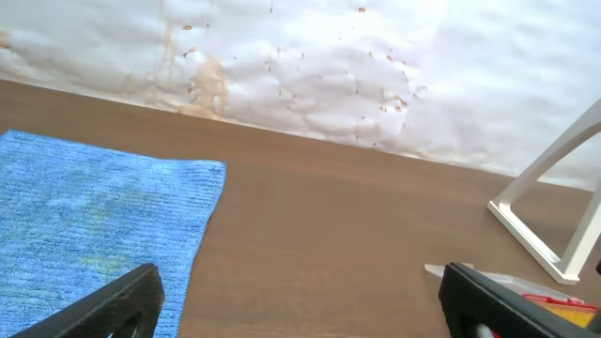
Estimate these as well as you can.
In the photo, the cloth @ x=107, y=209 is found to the left of the gripper.
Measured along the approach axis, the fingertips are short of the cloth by 194 mm.
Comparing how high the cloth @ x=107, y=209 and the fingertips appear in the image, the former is higher.
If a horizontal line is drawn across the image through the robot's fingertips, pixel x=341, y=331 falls below it.
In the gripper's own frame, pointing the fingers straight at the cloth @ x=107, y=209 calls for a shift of 218 mm to the left and 114 mm down.
